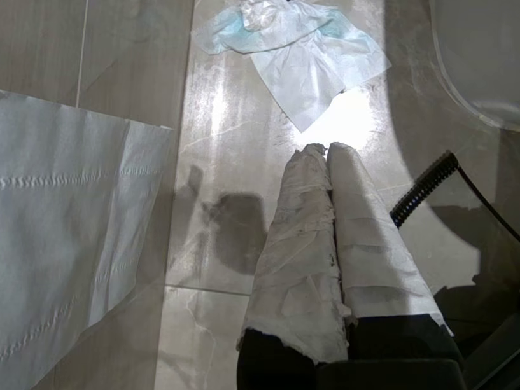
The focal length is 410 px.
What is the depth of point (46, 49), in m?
0.28
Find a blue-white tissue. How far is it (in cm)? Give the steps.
Pixel: (317, 56)
Edge pixels: (264, 81), (326, 6)
Apparent span = sqrt((326 - 264)**2 + (81 - 6)**2) = 97 px
Actual span ~ 13.7 cm
Depth = focal length * actual span / apparent span = 410 * 13.7 / 97 = 57.9 cm
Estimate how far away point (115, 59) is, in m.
0.38
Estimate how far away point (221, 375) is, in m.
0.60
